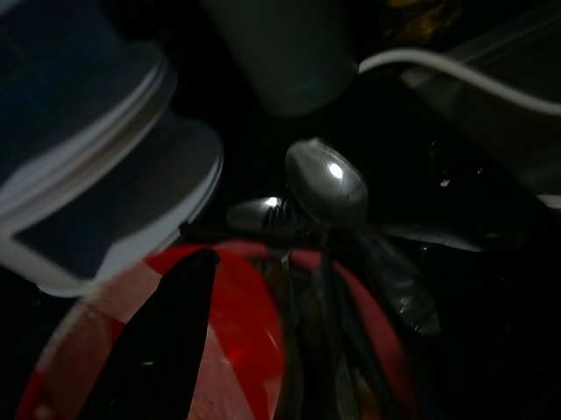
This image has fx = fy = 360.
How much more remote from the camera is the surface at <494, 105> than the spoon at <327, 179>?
By about 11.8 centimetres.

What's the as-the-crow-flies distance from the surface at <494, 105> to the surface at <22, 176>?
Straight line: 40.0 centimetres.

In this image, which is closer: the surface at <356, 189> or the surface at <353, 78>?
The nearer one is the surface at <356, 189>.

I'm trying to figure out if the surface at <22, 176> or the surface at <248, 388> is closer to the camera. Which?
The closer one is the surface at <248, 388>.

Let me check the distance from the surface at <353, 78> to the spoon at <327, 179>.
Roughly 16.6 centimetres in a straight line.

